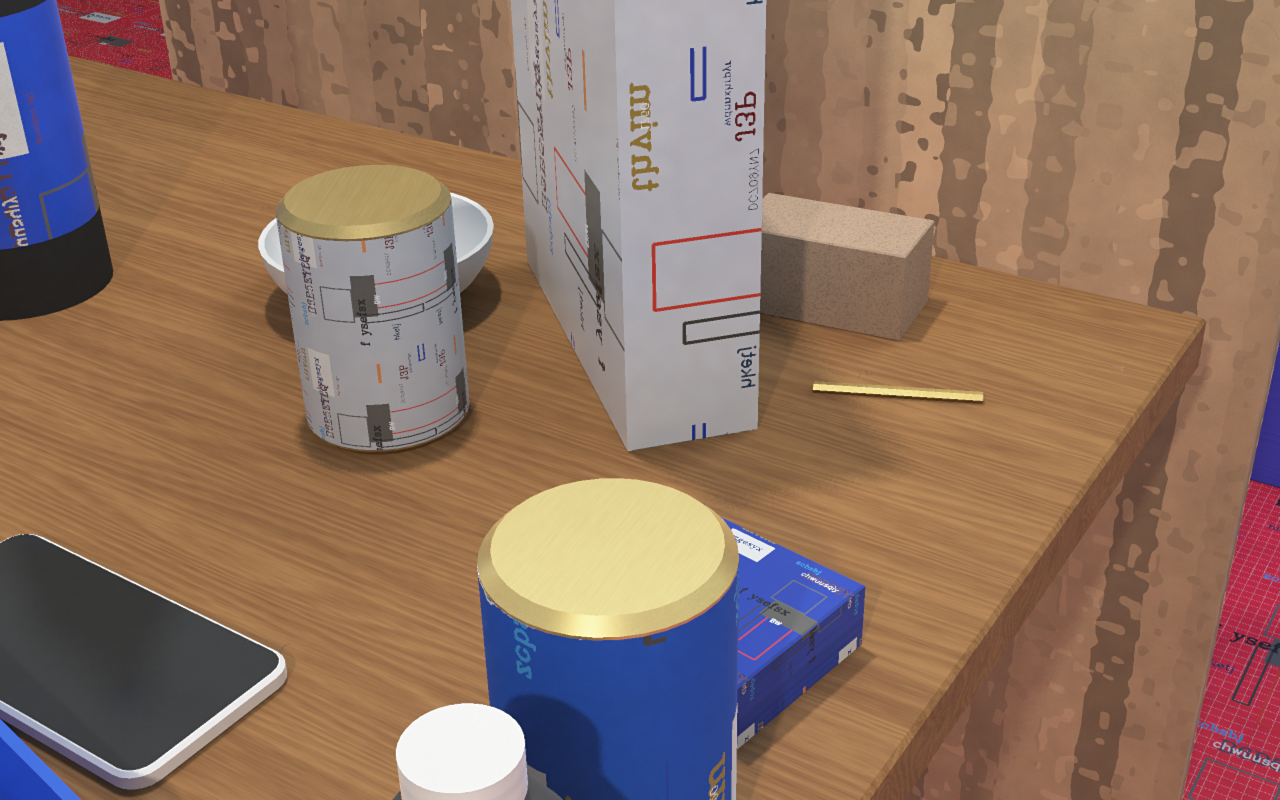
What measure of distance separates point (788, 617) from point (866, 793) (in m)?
0.066

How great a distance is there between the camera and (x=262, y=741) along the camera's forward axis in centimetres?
53.1

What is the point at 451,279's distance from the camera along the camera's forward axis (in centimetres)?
66.9

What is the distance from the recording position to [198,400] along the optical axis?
732 millimetres

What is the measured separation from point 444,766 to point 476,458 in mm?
331

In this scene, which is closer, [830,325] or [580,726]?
[580,726]

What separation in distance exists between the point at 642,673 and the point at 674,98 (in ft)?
0.892

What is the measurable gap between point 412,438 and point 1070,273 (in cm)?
48.8

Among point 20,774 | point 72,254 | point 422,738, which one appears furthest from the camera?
point 72,254

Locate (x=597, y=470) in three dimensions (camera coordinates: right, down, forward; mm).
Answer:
(-18, 30, 673)

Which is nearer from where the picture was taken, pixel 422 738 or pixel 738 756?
pixel 422 738

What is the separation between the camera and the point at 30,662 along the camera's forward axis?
557 millimetres

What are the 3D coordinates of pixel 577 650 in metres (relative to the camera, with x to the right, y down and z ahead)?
(-0.017, 0.066, 0.412)

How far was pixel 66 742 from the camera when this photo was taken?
20.53 inches

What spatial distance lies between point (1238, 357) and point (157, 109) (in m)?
0.734

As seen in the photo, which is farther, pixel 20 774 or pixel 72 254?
pixel 72 254

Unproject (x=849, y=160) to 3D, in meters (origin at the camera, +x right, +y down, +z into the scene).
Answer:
(0.139, -0.159, 1.036)

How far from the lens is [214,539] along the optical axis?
24.97 inches

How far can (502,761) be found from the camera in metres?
0.359

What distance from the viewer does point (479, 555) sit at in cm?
44.0

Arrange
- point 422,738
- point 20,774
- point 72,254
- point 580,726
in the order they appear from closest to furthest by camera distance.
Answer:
point 422,738
point 580,726
point 20,774
point 72,254

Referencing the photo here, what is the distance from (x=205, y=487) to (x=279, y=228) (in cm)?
11.6

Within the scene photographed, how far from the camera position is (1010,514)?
0.638 metres
